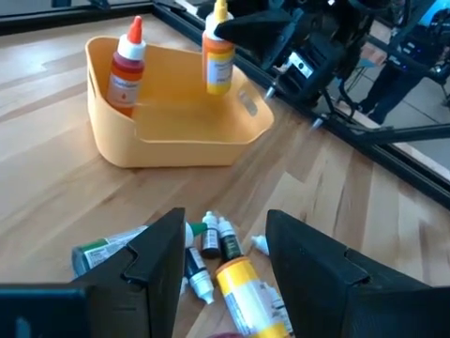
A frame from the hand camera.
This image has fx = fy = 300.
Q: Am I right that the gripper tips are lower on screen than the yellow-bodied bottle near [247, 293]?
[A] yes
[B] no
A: [B] no
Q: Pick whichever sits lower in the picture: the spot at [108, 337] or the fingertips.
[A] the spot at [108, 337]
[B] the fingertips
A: [A] the spot at [108, 337]
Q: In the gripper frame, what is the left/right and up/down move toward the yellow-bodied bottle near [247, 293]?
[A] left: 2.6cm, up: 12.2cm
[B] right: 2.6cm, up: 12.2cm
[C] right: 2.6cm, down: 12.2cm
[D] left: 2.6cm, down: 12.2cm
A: [C] right: 2.6cm, down: 12.2cm
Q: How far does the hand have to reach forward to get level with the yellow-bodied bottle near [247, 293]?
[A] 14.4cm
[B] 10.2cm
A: [B] 10.2cm
